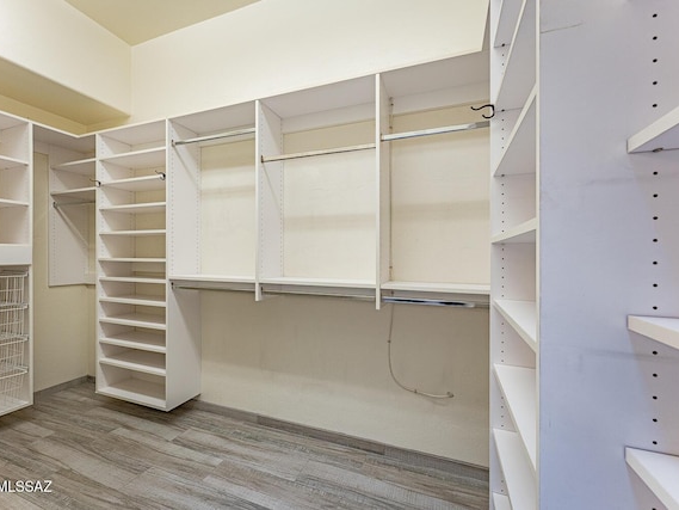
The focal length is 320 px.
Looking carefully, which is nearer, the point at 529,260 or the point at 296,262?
the point at 529,260

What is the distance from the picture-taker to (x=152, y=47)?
9.05 feet

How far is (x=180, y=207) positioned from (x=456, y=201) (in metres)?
1.95

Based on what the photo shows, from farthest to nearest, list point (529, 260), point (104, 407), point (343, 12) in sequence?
point (104, 407), point (343, 12), point (529, 260)

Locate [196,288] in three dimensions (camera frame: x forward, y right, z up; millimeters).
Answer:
(2234, -1032, -240)

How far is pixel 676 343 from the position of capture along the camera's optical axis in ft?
1.57

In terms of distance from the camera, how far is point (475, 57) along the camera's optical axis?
1.59 meters

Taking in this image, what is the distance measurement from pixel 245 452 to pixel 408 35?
2.84 m

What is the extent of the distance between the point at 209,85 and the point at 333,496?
9.81ft

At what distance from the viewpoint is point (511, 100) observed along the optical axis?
135 centimetres

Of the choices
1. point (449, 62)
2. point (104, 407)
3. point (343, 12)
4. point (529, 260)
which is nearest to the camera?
point (529, 260)

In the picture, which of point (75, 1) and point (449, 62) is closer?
point (449, 62)

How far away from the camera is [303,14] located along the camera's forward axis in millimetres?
2230

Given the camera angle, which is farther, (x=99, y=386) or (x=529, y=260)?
(x=99, y=386)

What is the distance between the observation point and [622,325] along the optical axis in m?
0.61

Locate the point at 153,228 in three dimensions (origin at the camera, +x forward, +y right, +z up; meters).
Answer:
(2.78, -1.68, 0.23)

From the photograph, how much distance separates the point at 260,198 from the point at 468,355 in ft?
5.21

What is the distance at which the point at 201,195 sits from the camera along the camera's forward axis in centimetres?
253

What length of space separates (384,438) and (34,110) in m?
3.87

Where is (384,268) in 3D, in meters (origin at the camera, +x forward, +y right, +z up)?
(1.84, 0.26, -0.08)

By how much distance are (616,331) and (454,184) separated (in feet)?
4.60

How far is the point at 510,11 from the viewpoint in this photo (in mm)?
1202

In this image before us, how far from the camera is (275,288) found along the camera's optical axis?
1.99 meters
